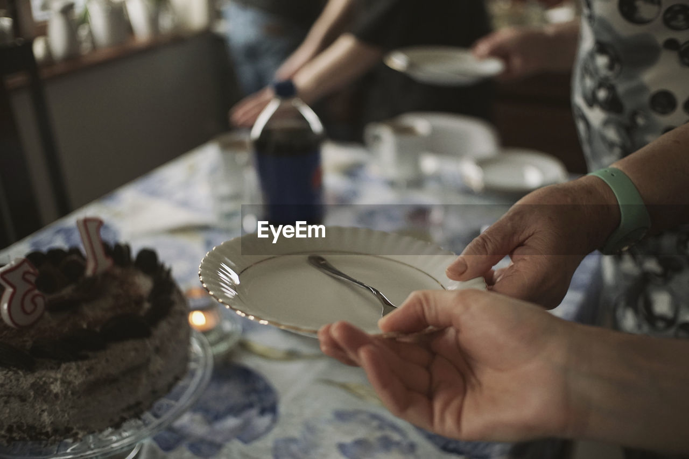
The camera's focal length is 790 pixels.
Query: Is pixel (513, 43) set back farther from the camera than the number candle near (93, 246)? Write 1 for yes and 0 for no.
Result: 1
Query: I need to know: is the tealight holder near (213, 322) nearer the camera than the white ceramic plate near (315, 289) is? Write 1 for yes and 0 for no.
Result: 0
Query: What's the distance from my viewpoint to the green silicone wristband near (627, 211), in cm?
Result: 59.0 cm
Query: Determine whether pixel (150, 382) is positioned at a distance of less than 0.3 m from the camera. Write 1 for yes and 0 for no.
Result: 0
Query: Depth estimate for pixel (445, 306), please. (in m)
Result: 0.496 m
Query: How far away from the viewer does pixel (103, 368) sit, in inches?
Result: 21.2 in
